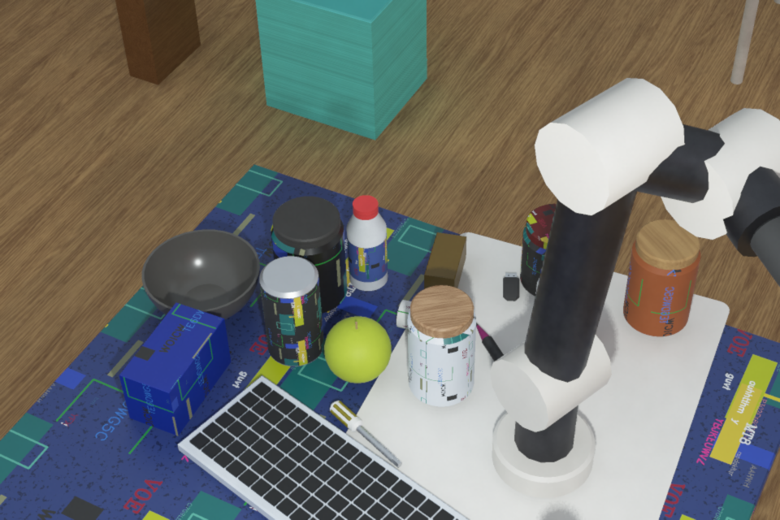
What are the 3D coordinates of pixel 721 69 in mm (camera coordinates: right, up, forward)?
(803, 461, 3195)

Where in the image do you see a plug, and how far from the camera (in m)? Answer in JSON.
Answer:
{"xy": [511, 287], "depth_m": 1.606}

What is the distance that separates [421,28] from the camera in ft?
10.021

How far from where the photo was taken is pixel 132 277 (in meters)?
2.724

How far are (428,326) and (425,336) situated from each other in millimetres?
17

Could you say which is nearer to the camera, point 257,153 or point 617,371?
point 617,371

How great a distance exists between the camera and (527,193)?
2885mm

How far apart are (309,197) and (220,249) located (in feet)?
0.488

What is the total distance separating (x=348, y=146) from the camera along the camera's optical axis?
3.014 metres

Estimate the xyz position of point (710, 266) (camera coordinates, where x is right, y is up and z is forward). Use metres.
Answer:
(0.658, -0.014, 2.712)

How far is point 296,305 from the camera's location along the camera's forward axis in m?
1.462

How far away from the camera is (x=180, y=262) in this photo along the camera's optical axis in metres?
1.630

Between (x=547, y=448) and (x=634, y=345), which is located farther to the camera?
(x=634, y=345)

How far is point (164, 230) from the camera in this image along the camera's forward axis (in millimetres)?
2825

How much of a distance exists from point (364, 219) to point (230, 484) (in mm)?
352

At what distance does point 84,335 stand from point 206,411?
3.900 ft

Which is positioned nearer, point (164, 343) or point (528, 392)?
point (528, 392)

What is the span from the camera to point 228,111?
311.6 cm

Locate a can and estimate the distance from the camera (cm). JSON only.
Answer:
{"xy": [292, 310], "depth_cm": 146.6}
